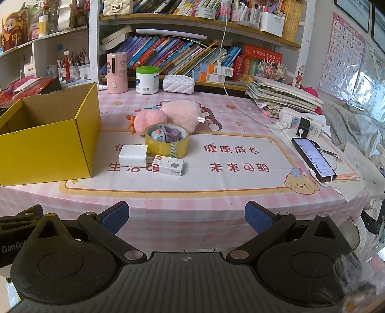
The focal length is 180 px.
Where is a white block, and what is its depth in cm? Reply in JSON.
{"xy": [132, 156], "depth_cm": 31.5}
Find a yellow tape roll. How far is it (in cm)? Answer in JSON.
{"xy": [167, 142], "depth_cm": 36.2}
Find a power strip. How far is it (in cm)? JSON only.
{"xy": [315, 129], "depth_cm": 49.8}
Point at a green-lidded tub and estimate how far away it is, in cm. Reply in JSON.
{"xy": [147, 80], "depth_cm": 60.5}
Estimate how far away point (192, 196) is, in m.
0.291
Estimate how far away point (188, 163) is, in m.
0.355
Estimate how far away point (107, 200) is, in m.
0.264
